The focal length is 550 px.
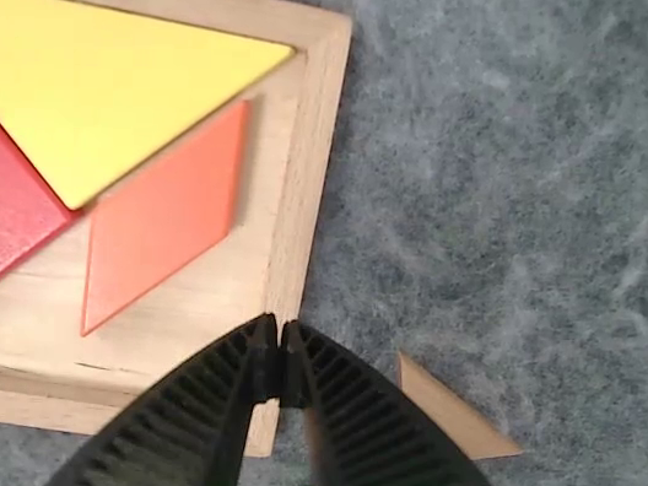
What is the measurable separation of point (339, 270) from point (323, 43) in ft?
0.202

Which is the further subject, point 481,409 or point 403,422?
point 481,409

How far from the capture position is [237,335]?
0.123 m

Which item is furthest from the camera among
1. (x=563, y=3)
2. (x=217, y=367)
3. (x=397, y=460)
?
(x=563, y=3)

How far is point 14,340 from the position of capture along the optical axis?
15.6cm

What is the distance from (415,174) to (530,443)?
0.303 ft

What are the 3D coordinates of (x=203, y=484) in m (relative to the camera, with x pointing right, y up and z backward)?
(-0.018, -0.035, -0.080)

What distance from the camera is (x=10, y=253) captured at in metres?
0.147

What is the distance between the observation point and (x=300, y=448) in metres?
0.169

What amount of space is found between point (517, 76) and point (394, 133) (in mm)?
37

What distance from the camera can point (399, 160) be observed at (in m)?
0.155

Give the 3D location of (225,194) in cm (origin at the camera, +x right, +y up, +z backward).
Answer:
(-2.7, 1.3, -14.8)

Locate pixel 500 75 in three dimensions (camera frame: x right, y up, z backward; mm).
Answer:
(48, 46, -152)

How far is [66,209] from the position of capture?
0.146m

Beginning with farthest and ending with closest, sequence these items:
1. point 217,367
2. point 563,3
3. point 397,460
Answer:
point 563,3
point 217,367
point 397,460

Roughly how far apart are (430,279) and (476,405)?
0.043m

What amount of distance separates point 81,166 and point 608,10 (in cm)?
14.7

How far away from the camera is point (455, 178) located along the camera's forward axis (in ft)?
0.514

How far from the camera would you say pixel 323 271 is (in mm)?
159

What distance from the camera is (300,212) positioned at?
0.498ft

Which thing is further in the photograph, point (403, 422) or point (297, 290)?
point (297, 290)

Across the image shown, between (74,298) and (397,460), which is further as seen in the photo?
(74,298)

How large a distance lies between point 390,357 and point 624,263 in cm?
7.4
